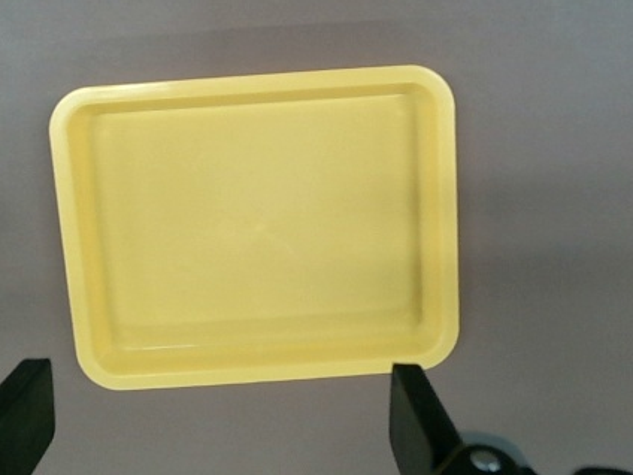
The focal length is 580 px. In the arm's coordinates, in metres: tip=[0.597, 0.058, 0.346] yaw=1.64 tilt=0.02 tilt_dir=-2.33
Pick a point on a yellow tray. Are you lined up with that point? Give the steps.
Yellow tray: at (257, 224)
Going straight down, the gripper lands at: (254, 193)
Error right in the image ≈ 0.002 m
Error up in the image ≈ -0.027 m
Image right, in the arm's axes = (cos(yaw), sin(yaw)) = (cos(1.64), sin(1.64)) = (-0.069, 0.998)
Image up, in the arm's axes = (-sin(yaw), cos(yaw)) = (-0.998, -0.069)
Move = error right × image right + error up × image up = 0.002 × (-0.069, 0.998) + (-0.027) × (-0.998, -0.069) = (0.027, 0.004) m
New position = tip + move = (0.597, 0.058) + (0.027, 0.004) = (0.624, 0.062) m
Length of the move = √(0.027² + 0.004²) = 0.027 m
Lined up (within 0.02 m)? 0.027 ≥ 0.02, so no
